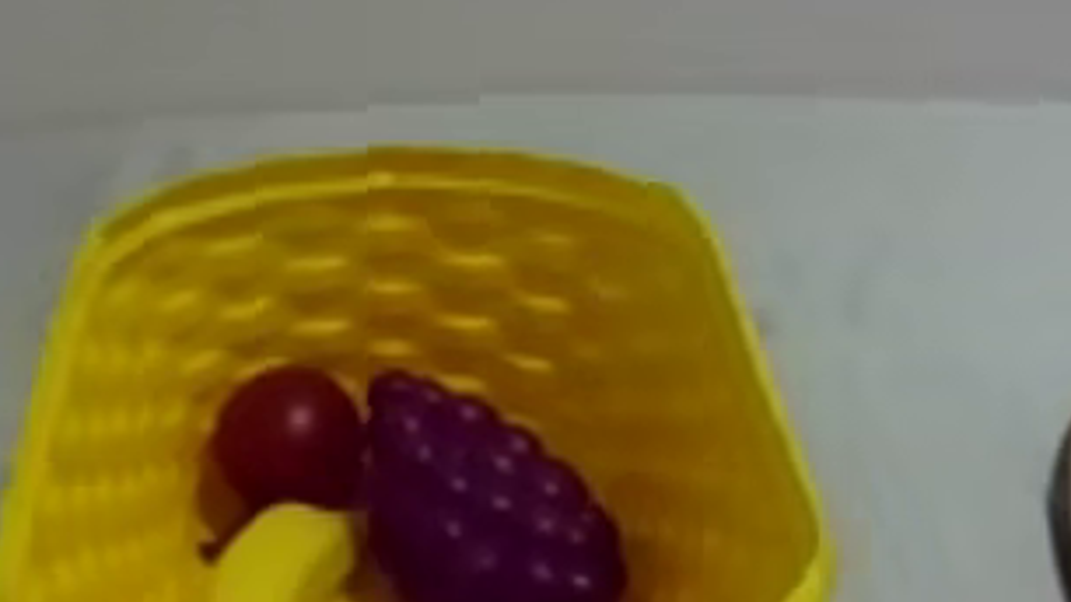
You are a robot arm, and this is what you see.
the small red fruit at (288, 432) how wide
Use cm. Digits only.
4.9
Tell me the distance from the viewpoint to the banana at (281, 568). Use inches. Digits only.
16.1
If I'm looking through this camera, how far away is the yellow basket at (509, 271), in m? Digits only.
0.443
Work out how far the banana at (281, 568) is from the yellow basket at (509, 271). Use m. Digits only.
0.123
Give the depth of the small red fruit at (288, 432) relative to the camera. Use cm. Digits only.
43.4
